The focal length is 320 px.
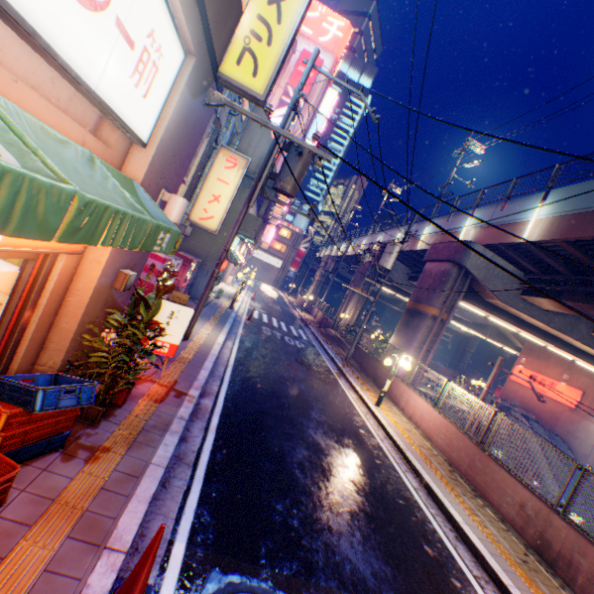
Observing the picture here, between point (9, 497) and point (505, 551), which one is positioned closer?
point (9, 497)

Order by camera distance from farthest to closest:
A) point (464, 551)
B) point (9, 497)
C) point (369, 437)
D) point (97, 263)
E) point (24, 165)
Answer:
point (369, 437) → point (464, 551) → point (97, 263) → point (9, 497) → point (24, 165)

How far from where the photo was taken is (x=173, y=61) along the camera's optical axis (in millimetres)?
3921

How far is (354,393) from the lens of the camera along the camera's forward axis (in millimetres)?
14038

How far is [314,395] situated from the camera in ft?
37.5

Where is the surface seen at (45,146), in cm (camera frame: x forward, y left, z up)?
(236, 186, 112)

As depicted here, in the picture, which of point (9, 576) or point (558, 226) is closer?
point (9, 576)

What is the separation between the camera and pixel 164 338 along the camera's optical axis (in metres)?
7.04

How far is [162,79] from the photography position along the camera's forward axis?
3.87 metres

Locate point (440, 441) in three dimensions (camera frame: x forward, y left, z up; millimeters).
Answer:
(10972, -4981, -5006)

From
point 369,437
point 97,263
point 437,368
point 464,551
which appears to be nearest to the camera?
point 97,263

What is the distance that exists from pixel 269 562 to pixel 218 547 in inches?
27.7

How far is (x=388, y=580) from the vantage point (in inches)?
188

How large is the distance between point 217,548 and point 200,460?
63.3 inches

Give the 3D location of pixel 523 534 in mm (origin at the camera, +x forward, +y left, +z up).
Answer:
(7438, -5310, -5583)

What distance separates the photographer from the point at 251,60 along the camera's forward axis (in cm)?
516

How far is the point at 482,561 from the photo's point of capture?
611 cm

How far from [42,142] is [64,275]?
2.23m

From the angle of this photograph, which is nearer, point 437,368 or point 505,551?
point 505,551

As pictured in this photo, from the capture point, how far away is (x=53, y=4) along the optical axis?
2165 millimetres

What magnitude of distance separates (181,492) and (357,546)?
2960mm

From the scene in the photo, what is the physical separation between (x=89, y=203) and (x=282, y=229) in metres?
63.2

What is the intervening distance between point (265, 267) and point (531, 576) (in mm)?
59718
